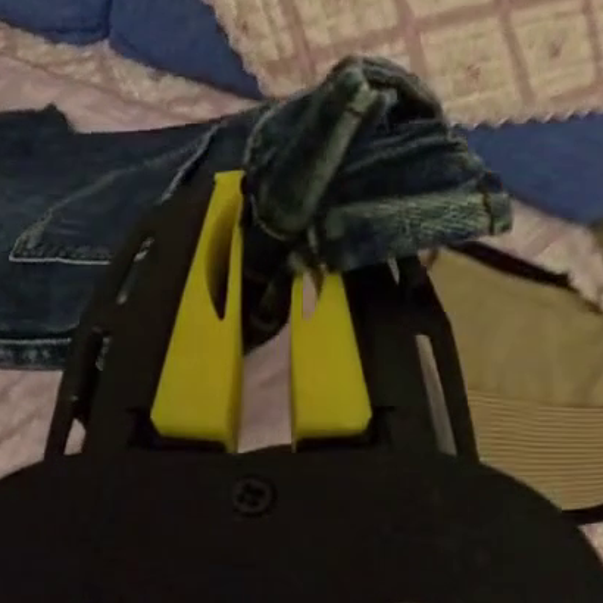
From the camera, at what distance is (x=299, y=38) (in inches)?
25.10

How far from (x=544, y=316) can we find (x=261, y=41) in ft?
2.269

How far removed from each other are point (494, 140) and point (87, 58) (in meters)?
0.914

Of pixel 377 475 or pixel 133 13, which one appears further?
pixel 133 13

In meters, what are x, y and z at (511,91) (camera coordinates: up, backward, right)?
(0.379, -0.667, 0.416)

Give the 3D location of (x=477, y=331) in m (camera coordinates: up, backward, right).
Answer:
(-0.052, -0.571, 0.248)

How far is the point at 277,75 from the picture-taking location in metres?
0.692

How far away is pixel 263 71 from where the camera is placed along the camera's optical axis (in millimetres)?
691

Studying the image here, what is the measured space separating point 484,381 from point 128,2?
0.969m

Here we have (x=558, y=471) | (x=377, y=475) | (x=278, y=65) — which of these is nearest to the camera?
(x=377, y=475)

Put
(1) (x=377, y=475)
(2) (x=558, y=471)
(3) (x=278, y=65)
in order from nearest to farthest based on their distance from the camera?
1. (1) (x=377, y=475)
2. (2) (x=558, y=471)
3. (3) (x=278, y=65)

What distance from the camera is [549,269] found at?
820mm

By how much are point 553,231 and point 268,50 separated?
31.13 inches

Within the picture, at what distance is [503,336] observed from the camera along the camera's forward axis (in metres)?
0.579

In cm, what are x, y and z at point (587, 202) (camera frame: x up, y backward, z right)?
(19.8, -86.4, 71.0)

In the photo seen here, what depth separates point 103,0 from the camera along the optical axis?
2.265ft

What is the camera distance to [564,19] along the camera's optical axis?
0.582 m

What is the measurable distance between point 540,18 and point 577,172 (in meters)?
0.362

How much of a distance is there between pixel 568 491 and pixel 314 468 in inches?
26.02

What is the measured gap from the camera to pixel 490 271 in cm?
62.6

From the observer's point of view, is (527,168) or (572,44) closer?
(572,44)

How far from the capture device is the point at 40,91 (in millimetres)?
636

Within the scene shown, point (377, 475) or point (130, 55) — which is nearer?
point (377, 475)
